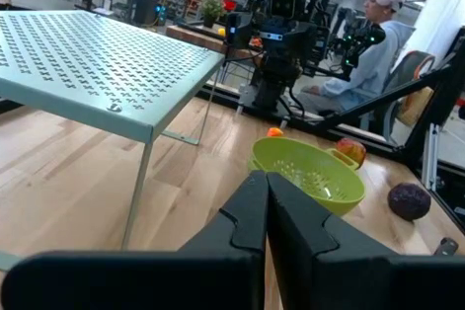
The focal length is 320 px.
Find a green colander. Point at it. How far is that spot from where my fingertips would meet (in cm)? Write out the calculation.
Where the fingertips would meet: at (264, 191), depth ≈ 11.0 cm
Green colander: at (314, 170), depth ≈ 45.9 cm
Forward = object depth - fingertip depth = 45.9 - 11.0 = 34.9 cm
Right of the fingertips ≈ 10.5 cm
Down from the fingertips ≈ 3.0 cm
Distance = √(forward² + right² + down²) = √(34.9² + 10.5² + 3.0²) = 36.6 cm
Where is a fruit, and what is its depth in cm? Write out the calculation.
Pixel: (347, 145)
Opposite edges: (341, 139), (363, 160)
Apparent size = √((363 - 341)² + (160 - 139)²) = 30 px
Physical size ≈ 5.8 cm
Depth = focal length · physical size / apparent size = 320 · 5.8 / 30 = 61.9 cm
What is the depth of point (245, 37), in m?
0.544
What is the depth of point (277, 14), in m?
0.563
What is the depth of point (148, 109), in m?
0.214
